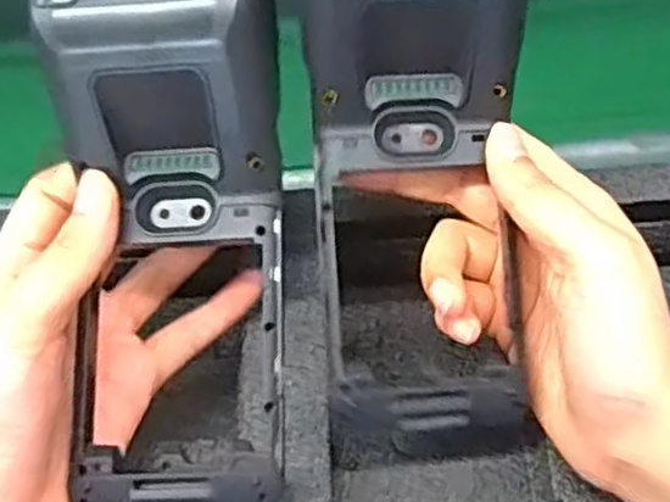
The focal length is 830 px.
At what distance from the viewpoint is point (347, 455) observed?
0.337 metres

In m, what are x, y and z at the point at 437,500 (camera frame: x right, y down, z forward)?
(0.041, 0.098, 0.328)

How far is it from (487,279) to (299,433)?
9.3 centimetres

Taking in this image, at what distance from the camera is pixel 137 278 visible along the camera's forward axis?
33.3 cm

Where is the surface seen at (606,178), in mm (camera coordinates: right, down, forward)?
(121, -32, 362)

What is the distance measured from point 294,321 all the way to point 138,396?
2.58 inches

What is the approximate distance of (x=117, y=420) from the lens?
0.312 meters

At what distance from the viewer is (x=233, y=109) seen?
275mm

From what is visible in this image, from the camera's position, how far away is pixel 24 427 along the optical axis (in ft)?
0.863

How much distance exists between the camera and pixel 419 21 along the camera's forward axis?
0.282 meters

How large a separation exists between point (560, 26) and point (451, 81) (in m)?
0.271

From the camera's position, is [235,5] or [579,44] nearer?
[235,5]

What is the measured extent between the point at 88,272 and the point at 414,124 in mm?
123

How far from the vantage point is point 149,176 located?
0.965 ft

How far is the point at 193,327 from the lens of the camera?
0.334m

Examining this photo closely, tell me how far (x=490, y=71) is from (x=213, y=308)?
0.466 feet

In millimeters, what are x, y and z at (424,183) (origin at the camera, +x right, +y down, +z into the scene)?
(33, -25, 307)

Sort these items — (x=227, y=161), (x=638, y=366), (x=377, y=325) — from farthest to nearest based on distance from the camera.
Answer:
1. (x=377, y=325)
2. (x=227, y=161)
3. (x=638, y=366)

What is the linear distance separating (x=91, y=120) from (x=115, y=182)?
23 mm

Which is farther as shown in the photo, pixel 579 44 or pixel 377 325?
pixel 579 44

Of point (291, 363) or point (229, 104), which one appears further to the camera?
point (291, 363)

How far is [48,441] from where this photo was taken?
0.273 meters

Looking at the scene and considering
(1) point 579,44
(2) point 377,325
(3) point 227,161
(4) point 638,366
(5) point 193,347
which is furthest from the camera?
(1) point 579,44
